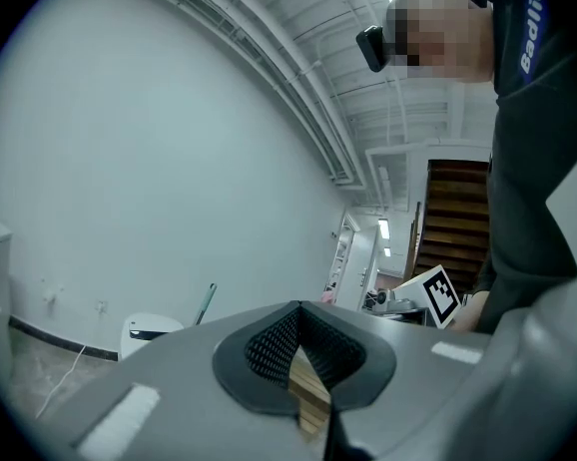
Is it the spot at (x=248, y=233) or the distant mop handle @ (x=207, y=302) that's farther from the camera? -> The spot at (x=248, y=233)
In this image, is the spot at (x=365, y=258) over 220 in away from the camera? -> No
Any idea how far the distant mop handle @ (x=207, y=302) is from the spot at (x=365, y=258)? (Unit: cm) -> 270.3 cm
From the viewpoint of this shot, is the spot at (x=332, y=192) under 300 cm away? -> Yes
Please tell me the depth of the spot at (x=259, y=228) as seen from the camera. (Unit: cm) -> 130.0 cm
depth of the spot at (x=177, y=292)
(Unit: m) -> 0.828 m
